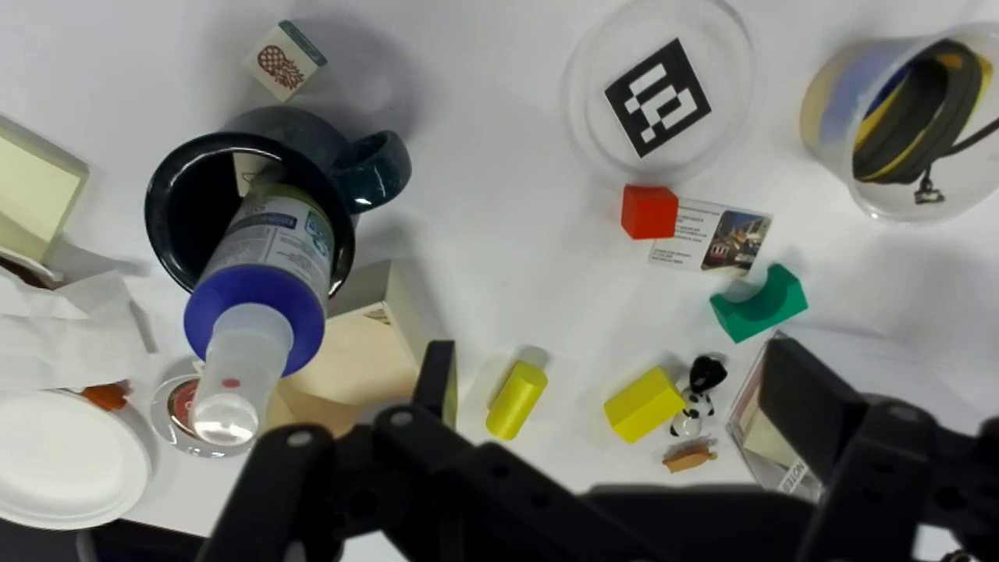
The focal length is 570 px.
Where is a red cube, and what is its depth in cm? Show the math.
Position in the image: (650, 212)
Edge pixels: (621, 212), (677, 214)
Span in pixels = √((677 − 621)² + (214 − 212)²) = 56 px
Physical span ≈ 3.8 cm
Depth = focal length × physical span ÷ span in pixels = 570 × 3.8 ÷ 56 = 38.7 cm
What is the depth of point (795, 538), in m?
0.085
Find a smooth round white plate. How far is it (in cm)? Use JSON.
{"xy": [66, 460], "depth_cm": 46.9}
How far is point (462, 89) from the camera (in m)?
0.365
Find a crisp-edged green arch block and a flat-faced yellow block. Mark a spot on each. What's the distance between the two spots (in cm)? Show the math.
Crisp-edged green arch block: pixel (764, 304), depth ≈ 44.7 cm
Flat-faced yellow block: pixel (644, 405), depth ≈ 47.3 cm
Offset across the image ≈ 12.2 cm
Depth offset = 47.3 − 44.7 = 2.6 cm
Straight-line distance = √(offset across the image² + depth offset²) = √(12.2² + 2.6²) = 12.5 cm
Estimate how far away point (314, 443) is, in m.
0.105
